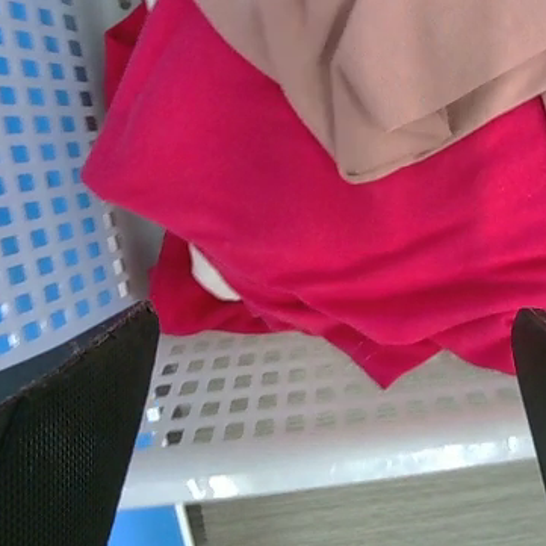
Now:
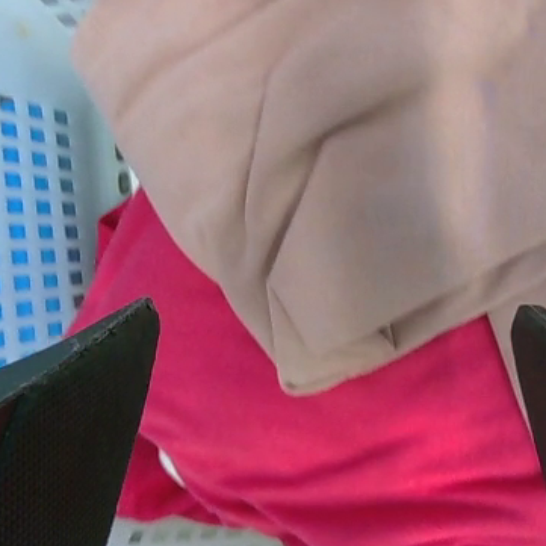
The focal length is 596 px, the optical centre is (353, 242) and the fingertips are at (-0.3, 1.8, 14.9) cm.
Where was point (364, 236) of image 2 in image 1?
[435, 7]
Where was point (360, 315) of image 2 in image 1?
[430, 89]
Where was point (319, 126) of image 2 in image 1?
out of view
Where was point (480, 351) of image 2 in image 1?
[532, 135]
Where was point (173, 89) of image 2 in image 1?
out of view
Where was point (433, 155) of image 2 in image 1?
out of view
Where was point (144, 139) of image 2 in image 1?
out of view
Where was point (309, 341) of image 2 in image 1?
[378, 117]
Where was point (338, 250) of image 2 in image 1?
[408, 23]
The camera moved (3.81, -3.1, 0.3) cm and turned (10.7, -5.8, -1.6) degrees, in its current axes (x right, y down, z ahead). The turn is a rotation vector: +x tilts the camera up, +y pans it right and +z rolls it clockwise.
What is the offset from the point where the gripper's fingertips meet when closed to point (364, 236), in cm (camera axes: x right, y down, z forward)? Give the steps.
Match in image 1: (435, 7)
Lens distortion: small
Without the rotation = (435, 7) rotated by (-10.7, 5.8, 1.6) degrees = (496, 128)
Disparity in x = 496 − 364 = 132 px
Pixels from centre = 496 − 353 = 143 px
Depth = (focal length × move right − pixels from centre × move ahead) ÷ disparity = (596 × 3.81 − 143 × 0.3) ÷ 132 = (2270.76 − 42.9) ÷ 132 = 2227.86 ÷ 132 = 16.9 cm
Right of the camera = (x − centre x) × depth ÷ focal length = (364 − 353) × 16.9 ÷ 596 = 0.3 cm
Down from the camera = (y − centre y) × depth ÷ focal length = (236 − 242) × 16.9 ÷ 596 = -0.2 cm
Offset = (right, down, depth) − fingertips = (0.3, -0.2, 16.9) − (-0.3, 1.8, 14.9) = (0.6, -2.0, 2.0) cm
Between the fingers? no
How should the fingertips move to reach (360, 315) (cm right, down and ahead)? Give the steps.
Match in image 1: (430, 89)
Lens distortion: small
Without the rotation = (430, 89) rotated by (-10.7, 5.8, 1.6) degrees = (492, 205)
Disparity in x = 492 − 360 = 132 px
Pixels from centre = 492 − 353 = 139 px
Depth = (focal length × move right − pixels from centre × move ahead) ÷ disparity = (596 × 3.81 − 139 × 0.3) ÷ 132 = (2270.76 − 41.7) ÷ 132 = 2229.06 ÷ 132 = 16.9 cm
Right of the camera = (x − centre x) × depth ÷ focal length = (360 − 353) × 16.9 ÷ 596 = 0.2 cm
Down from the camera = (y − centre y) × depth ÷ focal length = (315 − 242) × 16.9 ÷ 596 = 2.1 cm
Offset = (right, down, depth) − fingertips = (0.2, 2.1, 16.9) − (-0.3, 1.8, 14.9) = (0.5, 0.3, 2.0) cm
Between the fingers? maybe
